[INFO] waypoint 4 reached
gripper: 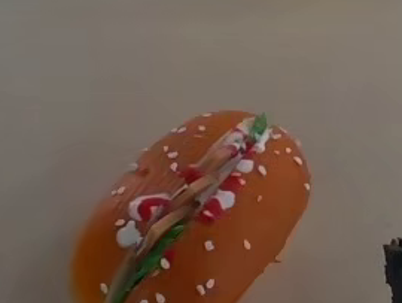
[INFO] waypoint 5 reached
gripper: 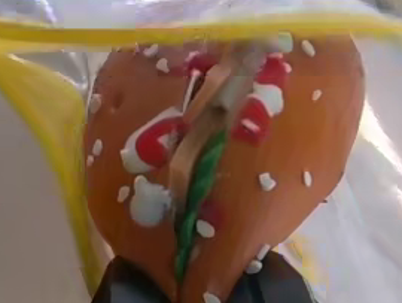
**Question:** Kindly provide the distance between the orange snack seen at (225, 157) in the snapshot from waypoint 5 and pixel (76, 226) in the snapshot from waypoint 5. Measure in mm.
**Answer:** 28

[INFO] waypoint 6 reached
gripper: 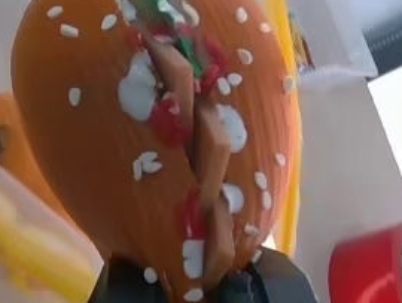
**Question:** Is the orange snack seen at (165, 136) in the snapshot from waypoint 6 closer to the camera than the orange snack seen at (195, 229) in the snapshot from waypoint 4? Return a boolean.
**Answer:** true

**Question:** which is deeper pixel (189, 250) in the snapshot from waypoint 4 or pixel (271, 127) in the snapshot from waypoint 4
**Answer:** pixel (271, 127) in the snapshot from waypoint 4

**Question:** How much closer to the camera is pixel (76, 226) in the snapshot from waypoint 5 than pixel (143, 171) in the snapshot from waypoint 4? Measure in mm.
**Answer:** 66

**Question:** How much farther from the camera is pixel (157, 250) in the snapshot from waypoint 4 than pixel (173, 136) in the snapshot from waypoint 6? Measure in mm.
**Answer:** 58

